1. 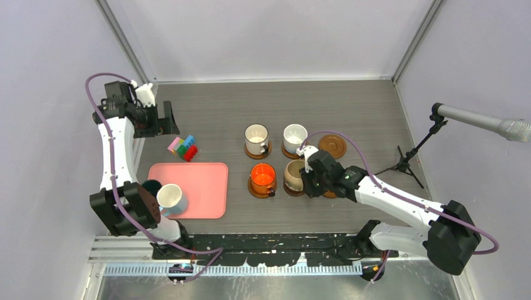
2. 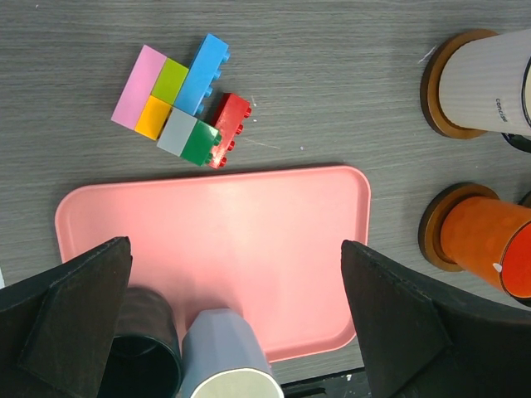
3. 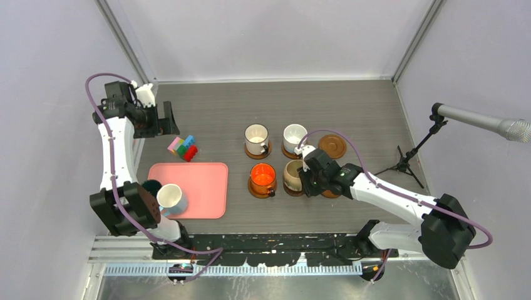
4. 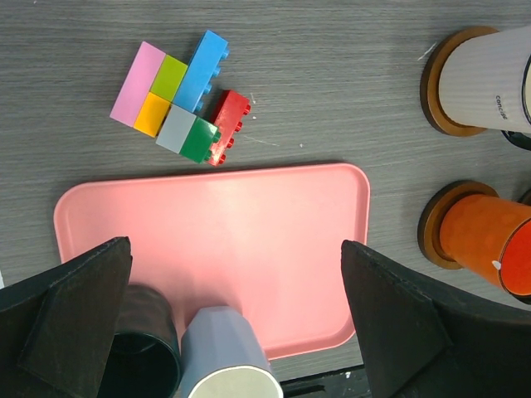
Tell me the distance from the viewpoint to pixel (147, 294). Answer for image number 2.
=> About 33.9 centimeters.
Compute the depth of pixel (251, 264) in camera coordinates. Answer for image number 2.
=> About 38.0 centimeters.
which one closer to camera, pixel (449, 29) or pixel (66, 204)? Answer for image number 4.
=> Pixel (66, 204).
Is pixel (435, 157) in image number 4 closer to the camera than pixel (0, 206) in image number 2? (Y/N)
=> N.
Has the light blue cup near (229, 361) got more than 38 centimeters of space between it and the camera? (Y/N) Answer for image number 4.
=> N.
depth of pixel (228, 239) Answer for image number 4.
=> About 36.5 centimeters.
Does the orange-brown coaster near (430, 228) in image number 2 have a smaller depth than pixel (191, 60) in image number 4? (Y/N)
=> N.
